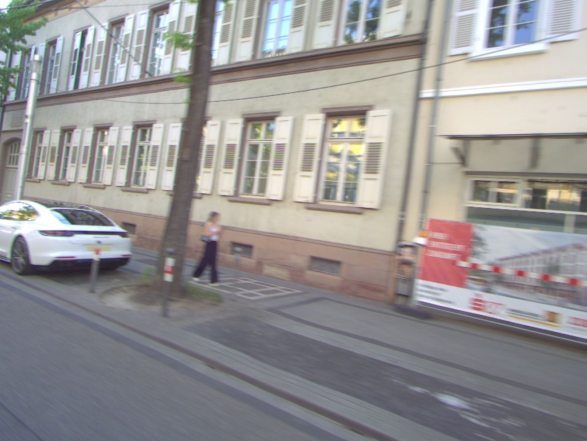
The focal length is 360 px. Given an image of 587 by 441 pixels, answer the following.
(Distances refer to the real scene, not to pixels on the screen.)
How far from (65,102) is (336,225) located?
1568 cm

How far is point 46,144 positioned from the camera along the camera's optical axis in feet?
60.4

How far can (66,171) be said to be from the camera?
1757 centimetres

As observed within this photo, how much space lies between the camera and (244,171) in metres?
11.7

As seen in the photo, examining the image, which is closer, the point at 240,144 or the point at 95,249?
the point at 95,249

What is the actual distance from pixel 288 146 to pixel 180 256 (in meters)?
5.08

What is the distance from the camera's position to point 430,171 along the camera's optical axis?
820 centimetres

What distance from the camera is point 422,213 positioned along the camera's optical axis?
8.17 m

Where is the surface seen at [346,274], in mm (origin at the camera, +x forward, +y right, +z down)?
(9076, 1334, 1291)

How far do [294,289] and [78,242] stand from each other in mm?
4731

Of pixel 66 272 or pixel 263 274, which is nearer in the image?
pixel 66 272

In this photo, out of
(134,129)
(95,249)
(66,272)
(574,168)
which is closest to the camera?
(95,249)

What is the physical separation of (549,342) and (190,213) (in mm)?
7023

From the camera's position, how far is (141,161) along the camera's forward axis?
598 inches

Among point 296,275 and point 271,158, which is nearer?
point 296,275

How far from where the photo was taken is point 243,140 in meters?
11.6

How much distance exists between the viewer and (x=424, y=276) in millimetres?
7647

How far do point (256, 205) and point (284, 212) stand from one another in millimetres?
1033

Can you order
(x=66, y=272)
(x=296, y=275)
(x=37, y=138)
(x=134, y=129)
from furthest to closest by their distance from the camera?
(x=37, y=138), (x=134, y=129), (x=296, y=275), (x=66, y=272)

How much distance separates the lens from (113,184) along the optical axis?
15089 mm

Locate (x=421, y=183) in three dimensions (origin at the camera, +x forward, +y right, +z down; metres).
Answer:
(8.34, 2.96, -0.81)

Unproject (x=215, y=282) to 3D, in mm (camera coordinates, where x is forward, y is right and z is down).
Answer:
(8064, -1727, 1330)

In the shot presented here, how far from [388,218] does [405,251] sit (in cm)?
93
